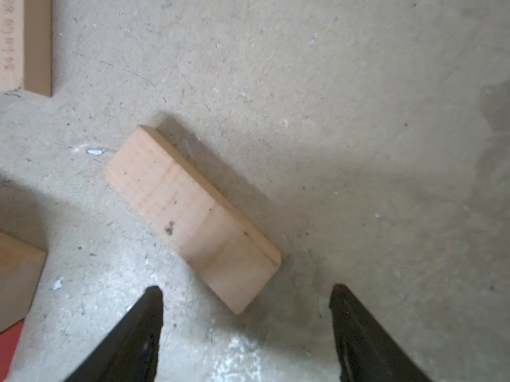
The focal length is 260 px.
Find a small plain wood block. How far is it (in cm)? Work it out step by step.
Position in the image: (189, 212)
Endpoints: (120, 146), (263, 288)
Span in pixels = √((263 − 120)² + (288 − 146)²) = 202 px
Physical span ≈ 7.5 cm
Depth = focal length × physical span / span in pixels = 260 × 7.5 / 202 = 9.7 cm
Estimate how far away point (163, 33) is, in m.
0.117
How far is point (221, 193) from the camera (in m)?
0.111
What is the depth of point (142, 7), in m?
0.119
